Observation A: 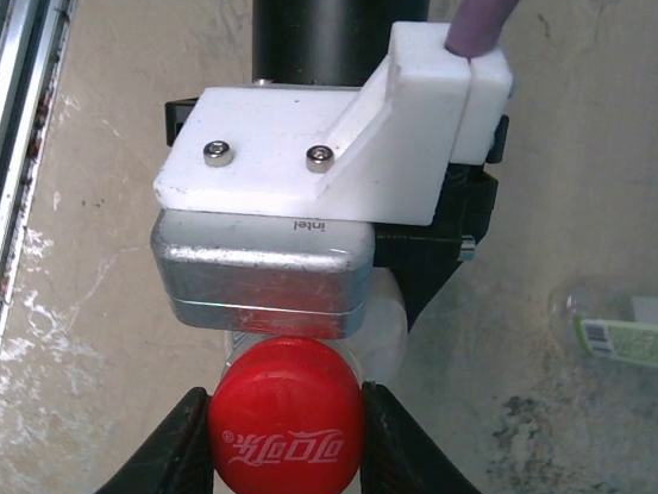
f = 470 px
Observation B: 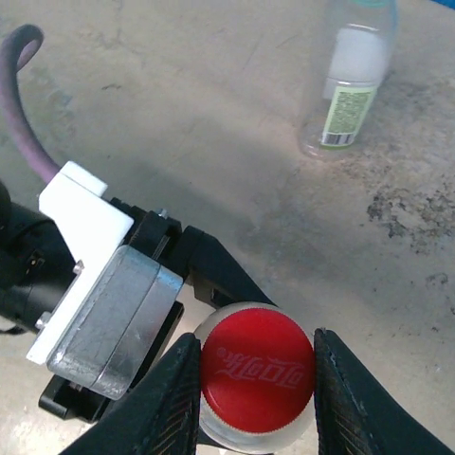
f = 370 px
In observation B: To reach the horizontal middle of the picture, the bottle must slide left.
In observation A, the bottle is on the right.
